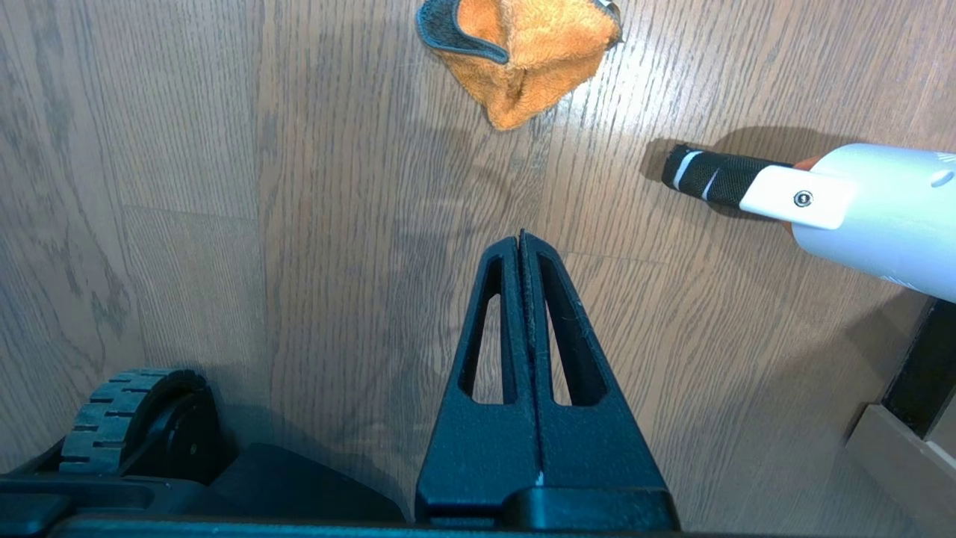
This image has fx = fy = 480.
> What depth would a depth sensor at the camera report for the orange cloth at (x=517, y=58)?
Roughly 32.5 cm
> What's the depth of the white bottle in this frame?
Roughly 25.9 cm
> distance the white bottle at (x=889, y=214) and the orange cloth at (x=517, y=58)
Roughly 23.9 cm
